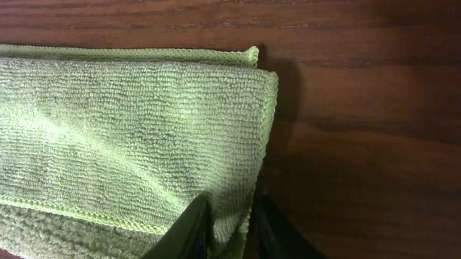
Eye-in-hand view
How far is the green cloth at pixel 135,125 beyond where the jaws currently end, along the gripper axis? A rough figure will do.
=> approximately 2 centimeters
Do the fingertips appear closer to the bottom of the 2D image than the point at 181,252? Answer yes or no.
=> no
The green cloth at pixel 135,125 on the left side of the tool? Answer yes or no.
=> yes
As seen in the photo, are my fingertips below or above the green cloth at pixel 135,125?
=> below
